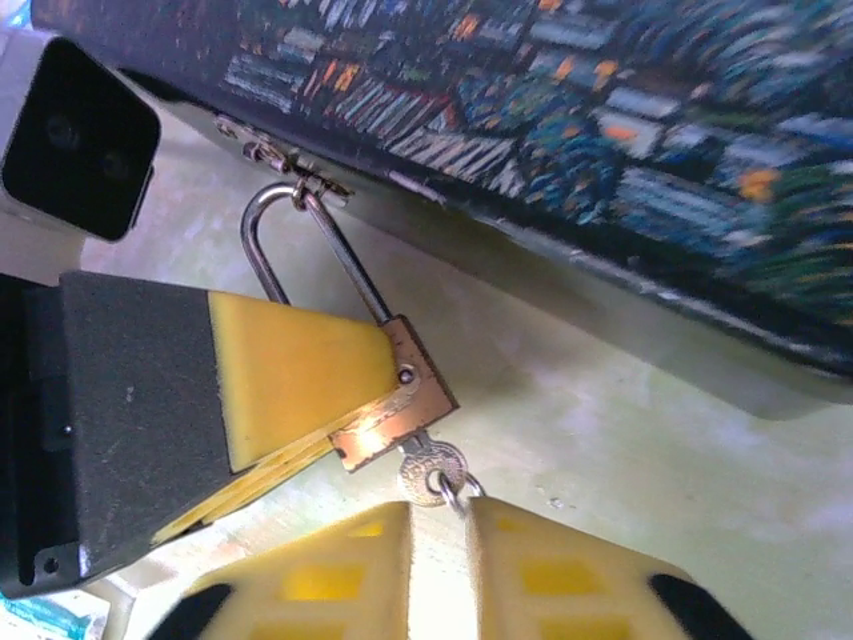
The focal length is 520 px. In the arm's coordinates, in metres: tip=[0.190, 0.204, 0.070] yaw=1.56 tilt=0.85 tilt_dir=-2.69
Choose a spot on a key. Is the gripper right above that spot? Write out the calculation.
Key: pixel (429, 475)
Where the gripper would land: (535, 508)
Gap right in the picture: about -0.012 m
Gap up in the picture: about 0.009 m
Picture right, in the arm's axes = (cos(yaw), sin(yaw)) = (cos(1.56), sin(1.56)) = (0.011, 1.000)
Picture up, in the arm's axes = (-sin(yaw), cos(yaw)) = (-1.000, 0.011)
Move = gap right * picture right + gap up * picture up = -0.012 * (0.011, 1.000) + 0.009 * (-1.000, 0.011) = (-0.009, -0.012) m
New position = tip + move = (0.190, 0.204) + (-0.009, -0.012) = (0.181, 0.192) m
Distance to move = sqrt((-0.009)^2 + (-0.012)^2) = 0.015 m
Lined up (within 0.02 m)? 0.015 < 0.02, so yes
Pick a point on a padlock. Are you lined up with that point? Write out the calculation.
Padlock: pixel (401, 415)
Where the gripper would land: (535, 508)
Gap right in the picture: about -0.015 m
Gap up in the picture: about 0.022 m
Picture right, in the arm's axes = (cos(yaw), sin(yaw)) = (cos(1.56), sin(1.56)) = (0.011, 1.000)
Picture up, in the arm's axes = (-sin(yaw), cos(yaw)) = (-1.000, 0.011)
Move = gap right * picture right + gap up * picture up = -0.015 * (0.011, 1.000) + 0.022 * (-1.000, 0.011) = (-0.022, -0.015) m
New position = tip + move = (0.190, 0.204) + (-0.022, -0.015) = (0.168, 0.189) m
Distance to move = sqrt((-0.022)^2 + (-0.015)^2) = 0.027 m
Lined up (within 0.02 m)? 0.027 >= 0.02, so no
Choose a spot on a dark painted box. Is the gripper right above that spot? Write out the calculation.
Dark painted box: pixel (600, 134)
Where the gripper would land: (535, 508)
Gap right in the picture: about 0.038 m
Gap up in the picture: about 0.053 m
Picture right, in the arm's axes = (cos(yaw), sin(yaw)) = (cos(1.56), sin(1.56)) = (0.011, 1.000)
Picture up, in the arm's axes = (-sin(yaw), cos(yaw)) = (-1.000, 0.011)
Move = gap right * picture right + gap up * picture up = 0.038 * (0.011, 1.000) + 0.053 * (-1.000, 0.011) = (-0.053, 0.039) m
New position = tip + move = (0.190, 0.204) + (-0.053, 0.039) = (0.137, 0.243) m
Distance to move = sqrt((-0.053)^2 + 0.039^2) = 0.066 m
Lined up (within 0.02 m)? 0.066 >= 0.02, so no
